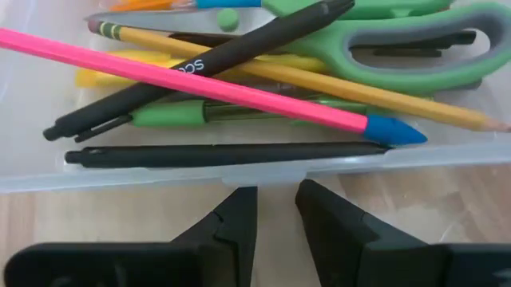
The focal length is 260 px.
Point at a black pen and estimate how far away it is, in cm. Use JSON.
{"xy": [204, 155], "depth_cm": 10.1}
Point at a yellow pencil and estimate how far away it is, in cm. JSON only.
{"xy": [352, 90], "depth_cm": 9.2}
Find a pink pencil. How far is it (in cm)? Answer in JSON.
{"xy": [226, 92], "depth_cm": 9.1}
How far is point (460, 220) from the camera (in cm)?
9.8
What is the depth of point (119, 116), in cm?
10.5
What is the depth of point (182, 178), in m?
0.109
